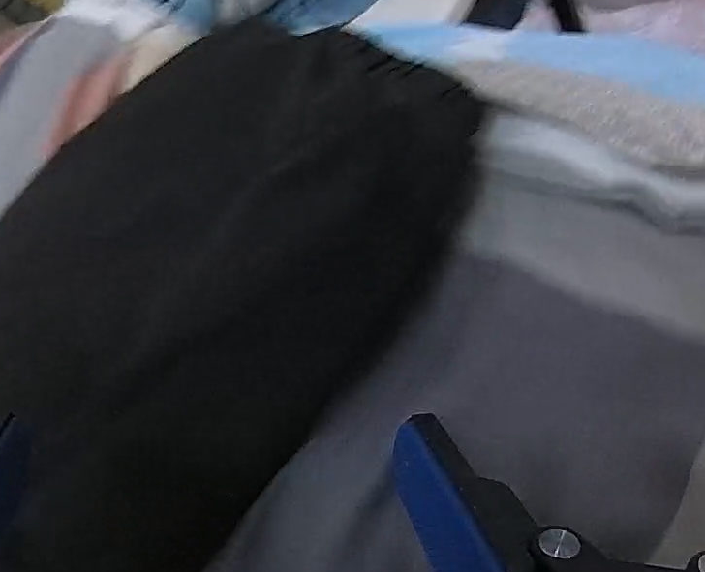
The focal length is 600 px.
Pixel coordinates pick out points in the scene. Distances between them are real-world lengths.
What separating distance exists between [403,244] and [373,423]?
0.051 metres

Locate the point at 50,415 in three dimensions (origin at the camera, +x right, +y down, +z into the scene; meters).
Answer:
(-0.082, 0.037, 0.146)

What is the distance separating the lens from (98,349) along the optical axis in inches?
6.01

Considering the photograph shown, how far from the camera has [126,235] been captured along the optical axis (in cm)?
17.0

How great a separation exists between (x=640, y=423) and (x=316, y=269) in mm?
90

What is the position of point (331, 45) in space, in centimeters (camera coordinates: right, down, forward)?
(-0.4, -8.3, 19.6)

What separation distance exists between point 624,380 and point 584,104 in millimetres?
92

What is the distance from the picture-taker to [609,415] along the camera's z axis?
4.89 inches

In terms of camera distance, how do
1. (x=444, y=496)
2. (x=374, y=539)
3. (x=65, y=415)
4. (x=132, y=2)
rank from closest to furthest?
(x=444, y=496)
(x=374, y=539)
(x=65, y=415)
(x=132, y=2)

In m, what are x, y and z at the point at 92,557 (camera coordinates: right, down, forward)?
(-0.063, 0.072, 0.132)

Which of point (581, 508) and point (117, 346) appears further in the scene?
point (117, 346)

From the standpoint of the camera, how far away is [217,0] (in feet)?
1.932

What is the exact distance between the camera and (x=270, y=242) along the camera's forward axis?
15.6cm

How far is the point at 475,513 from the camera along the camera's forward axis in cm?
8.6

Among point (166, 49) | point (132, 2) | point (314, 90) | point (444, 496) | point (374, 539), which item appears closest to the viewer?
point (444, 496)

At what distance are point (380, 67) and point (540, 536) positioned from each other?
155 millimetres

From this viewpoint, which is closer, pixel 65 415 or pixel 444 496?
pixel 444 496

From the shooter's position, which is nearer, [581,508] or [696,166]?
[581,508]

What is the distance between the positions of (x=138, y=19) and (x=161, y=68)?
0.193 metres

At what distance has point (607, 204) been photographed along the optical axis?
6.31 inches

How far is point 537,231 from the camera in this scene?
6.54 inches

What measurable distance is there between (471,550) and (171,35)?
0.316 metres

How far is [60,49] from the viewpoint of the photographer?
1.254 feet
